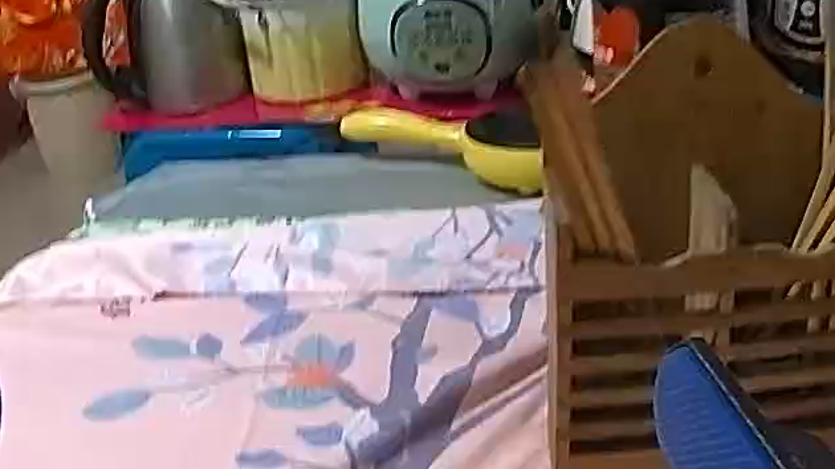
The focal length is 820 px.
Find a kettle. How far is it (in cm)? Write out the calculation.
Position in the image: (190, 48)
Edges: (84, 44), (233, 19)
Span in the image = √((233 − 84)² + (44 − 19)²) = 151 px
Physical span ≈ 20.1 cm
Distance = focal length × physical span / span in the image = 820 × 20.1 / 151 = 109.2 cm
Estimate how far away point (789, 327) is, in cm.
29.6
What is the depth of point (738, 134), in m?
0.333
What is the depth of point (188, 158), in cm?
101.9
